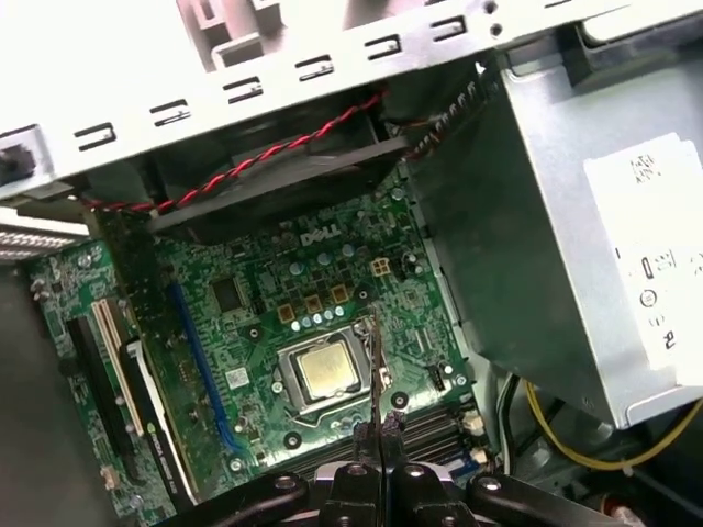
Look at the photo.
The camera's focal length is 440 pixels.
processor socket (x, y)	<326, 374>
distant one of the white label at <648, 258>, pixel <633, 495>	pixel <633, 495>
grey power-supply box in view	yes
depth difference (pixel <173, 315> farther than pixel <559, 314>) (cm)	8.6
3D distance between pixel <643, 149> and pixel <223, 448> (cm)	27.6
